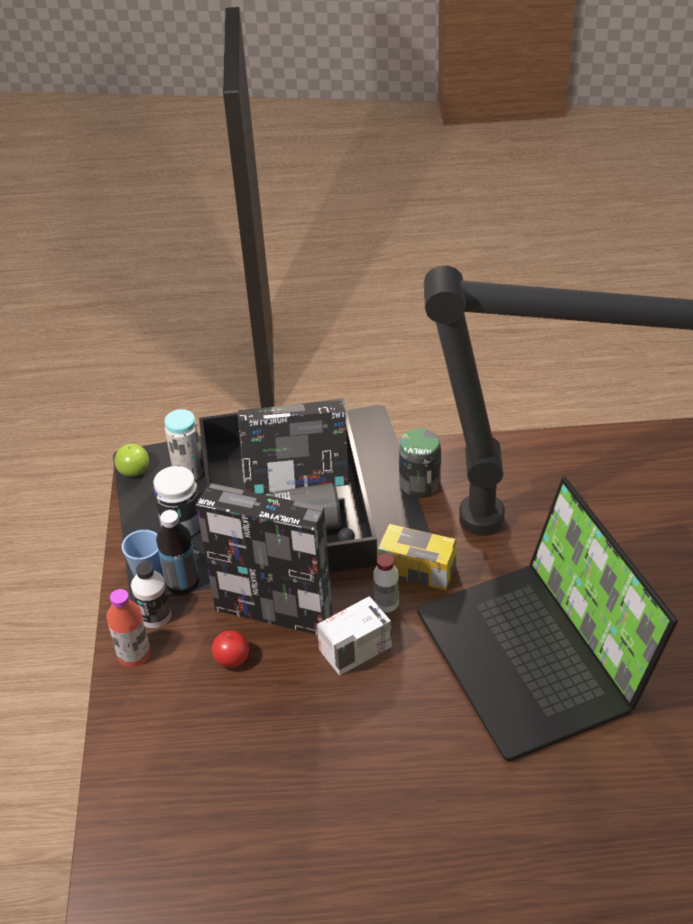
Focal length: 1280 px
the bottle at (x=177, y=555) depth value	230 cm
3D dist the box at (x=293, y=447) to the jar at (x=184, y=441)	23 cm
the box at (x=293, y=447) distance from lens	244 cm
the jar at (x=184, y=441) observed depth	251 cm
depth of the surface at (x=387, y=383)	393 cm
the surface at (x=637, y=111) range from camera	504 cm
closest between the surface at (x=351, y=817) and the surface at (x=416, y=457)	The surface at (x=351, y=817)
